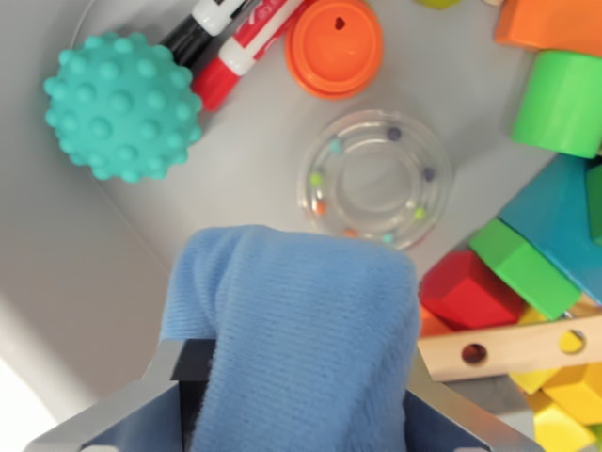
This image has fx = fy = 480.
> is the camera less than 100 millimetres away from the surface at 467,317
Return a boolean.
false
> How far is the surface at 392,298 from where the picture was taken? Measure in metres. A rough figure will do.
0.09 metres
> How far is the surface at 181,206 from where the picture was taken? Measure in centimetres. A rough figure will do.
27 centimetres
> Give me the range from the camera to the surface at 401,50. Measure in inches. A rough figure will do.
10 inches
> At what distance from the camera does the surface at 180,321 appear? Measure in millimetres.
105 millimetres
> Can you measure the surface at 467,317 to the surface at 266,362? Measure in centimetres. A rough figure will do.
20 centimetres
